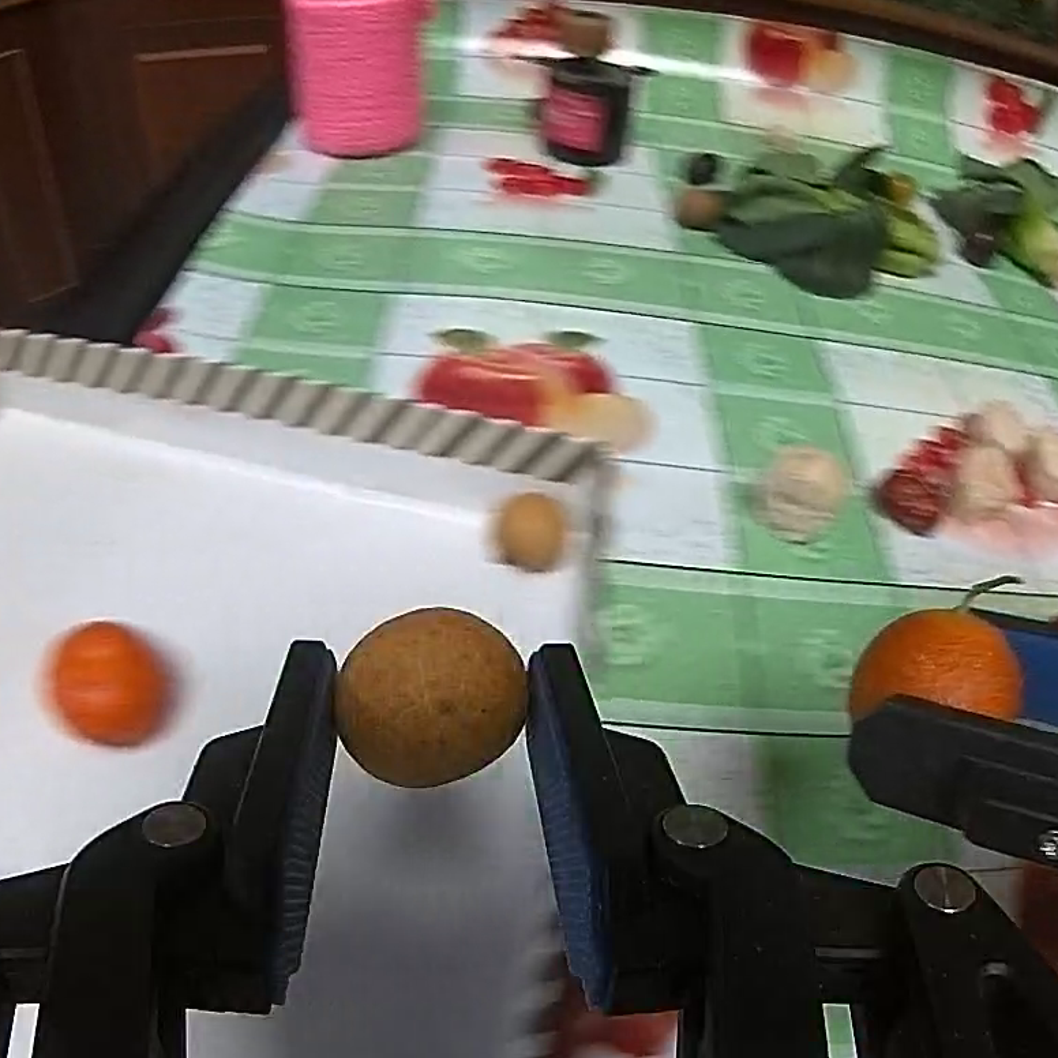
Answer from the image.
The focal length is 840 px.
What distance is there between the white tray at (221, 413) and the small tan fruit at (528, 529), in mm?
It comes to 107 mm.
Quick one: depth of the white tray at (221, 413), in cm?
Close to 27 cm.
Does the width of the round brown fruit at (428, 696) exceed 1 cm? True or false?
true
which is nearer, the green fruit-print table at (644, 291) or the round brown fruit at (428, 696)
It looks like the round brown fruit is nearer.
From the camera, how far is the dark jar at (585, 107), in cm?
Somewhere near 45 cm.
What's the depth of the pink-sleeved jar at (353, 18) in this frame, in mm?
It's 412 mm away.
